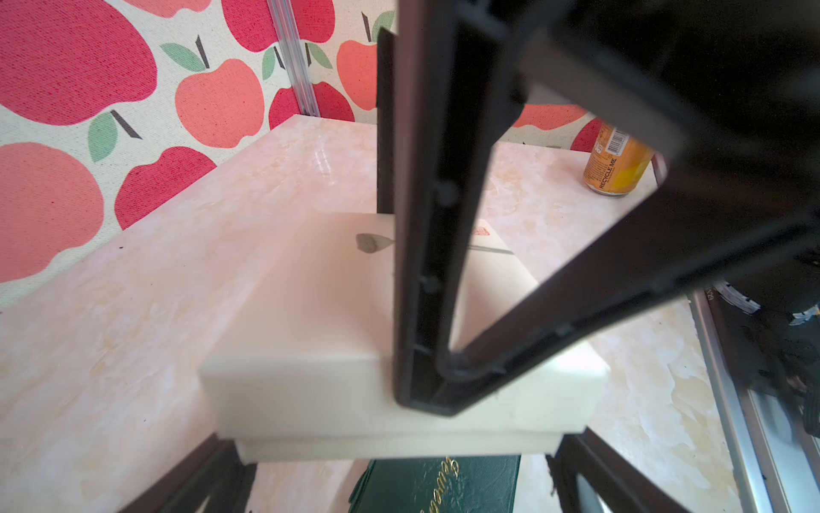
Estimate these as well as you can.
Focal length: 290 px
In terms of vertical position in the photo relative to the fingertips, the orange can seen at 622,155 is further up.
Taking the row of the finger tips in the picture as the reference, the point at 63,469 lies below it.
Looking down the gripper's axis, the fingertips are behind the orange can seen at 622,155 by 30.2 centimeters.
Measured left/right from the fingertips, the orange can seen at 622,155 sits 26.8 centimeters right.
